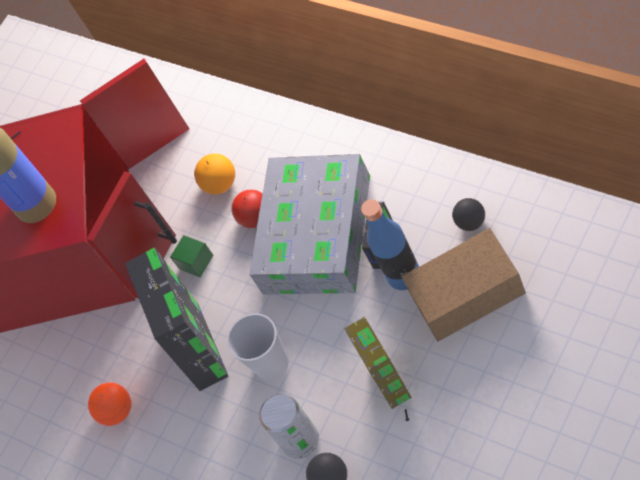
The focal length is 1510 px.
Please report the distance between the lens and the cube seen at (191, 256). 2.66 meters
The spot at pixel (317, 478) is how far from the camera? 2.38 meters
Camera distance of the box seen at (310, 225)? 2.59 meters
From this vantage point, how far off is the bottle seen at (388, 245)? 2.44 meters
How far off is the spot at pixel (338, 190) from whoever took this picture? 2.61 meters
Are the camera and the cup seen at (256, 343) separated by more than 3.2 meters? No
